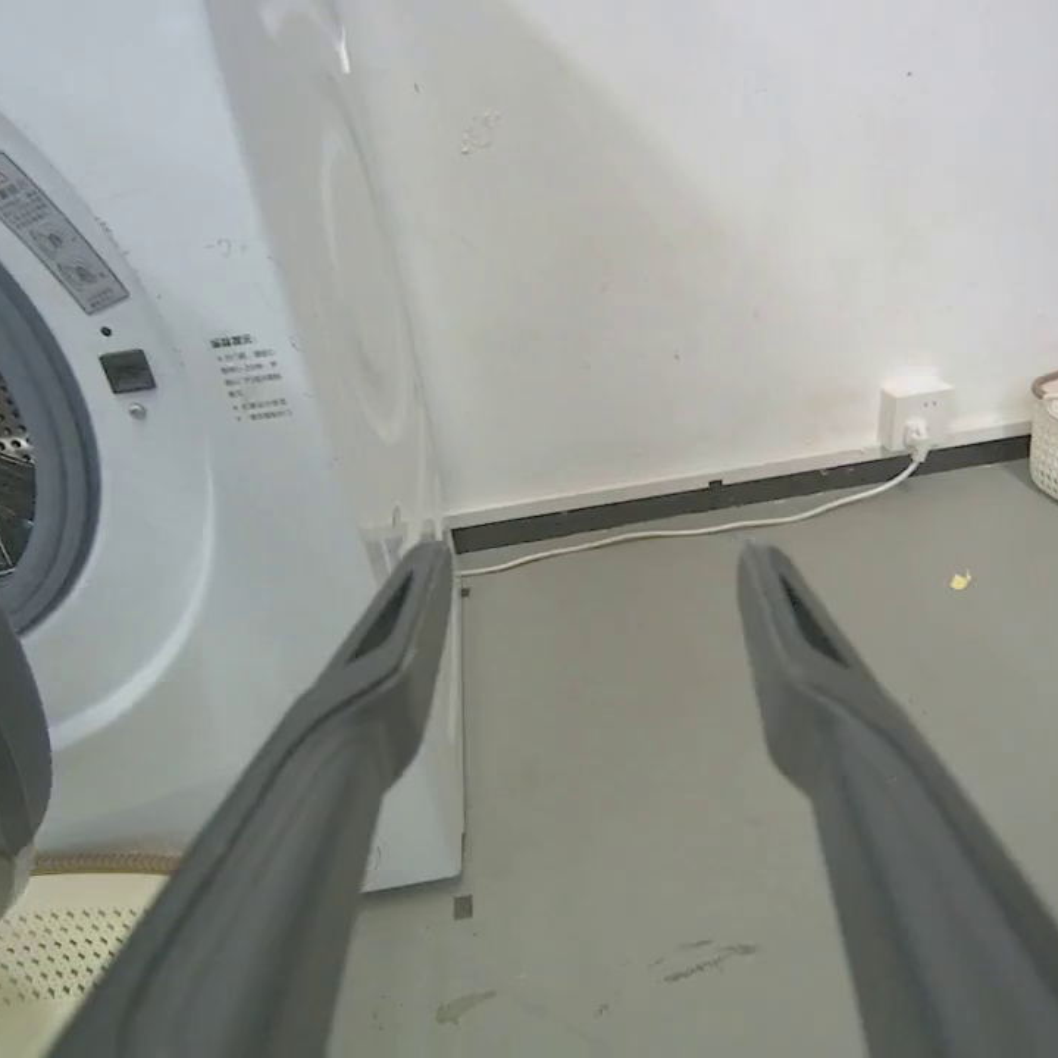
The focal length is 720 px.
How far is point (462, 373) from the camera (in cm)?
94.8
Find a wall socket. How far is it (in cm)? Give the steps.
Position in the image: (914, 398)
Endpoints: (879, 413), (954, 413)
Apparent size = 954 - 879 = 75 px
Physical size ≈ 10.8 cm
Distance from the camera = focal length × physical size / apparent size = 720 × 10.8 / 75 = 103.7 cm
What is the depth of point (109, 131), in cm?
30.8
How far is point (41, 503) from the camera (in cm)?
40.7
